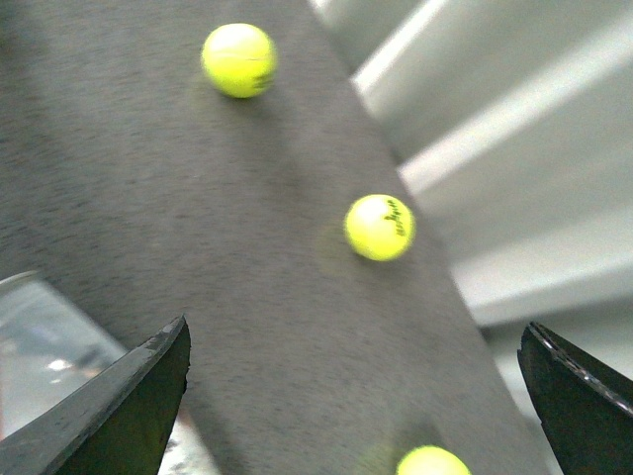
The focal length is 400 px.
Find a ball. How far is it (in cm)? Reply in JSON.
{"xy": [238, 56], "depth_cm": 35.4}
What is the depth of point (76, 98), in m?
0.328
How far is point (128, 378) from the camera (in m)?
0.076
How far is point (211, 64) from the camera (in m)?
0.366
